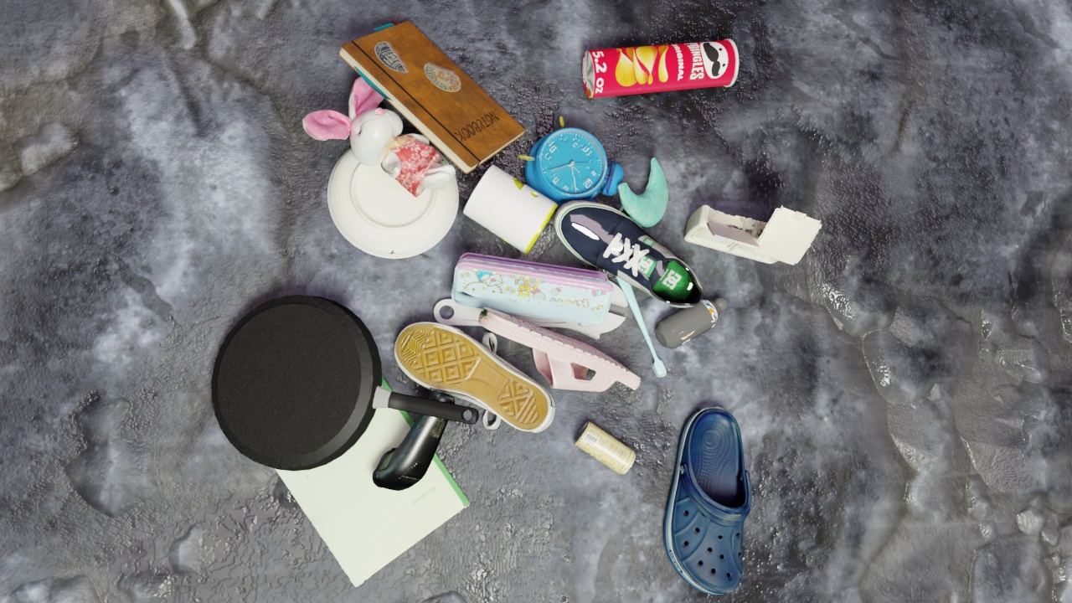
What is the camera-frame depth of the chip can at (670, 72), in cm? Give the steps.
Edges: (581, 75), (739, 62)
Physical span parallel to the image plane ≈ 23.4 cm
Span in the image = √((739 - 581)² + (75 - 62)²) = 159 px
Focal length ≈ 770 px
Depth = focal length × physical span / span in the image = 770 × 23.4 / 159 = 113.3 cm
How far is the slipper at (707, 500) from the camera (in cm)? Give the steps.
Edges: (721, 408), (698, 590)
Physical span parallel to the image plane ≈ 25.0 cm
Span in the image = √((721 - 698)² + (590 - 408)²) = 183 px
Depth = focal length × physical span / span in the image = 770 × 25.0 / 183 = 105.2 cm
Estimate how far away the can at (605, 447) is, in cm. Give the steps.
Edges: (579, 431), (631, 466)
Physical span parallel to the image plane ≈ 8.6 cm
Span in the image = √((631 - 579)² + (466 - 431)²) = 63 px
Depth = focal length × physical span / span in the image = 770 × 8.6 / 63 = 105.1 cm
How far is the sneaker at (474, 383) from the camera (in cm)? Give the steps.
Edges: (396, 338), (555, 411)
Physical span parallel to the image plane ≈ 23.2 cm
Span in the image = √((555 - 396)² + (411 - 338)²) = 175 px
Depth = focal length × physical span / span in the image = 770 × 23.2 / 175 = 102.1 cm
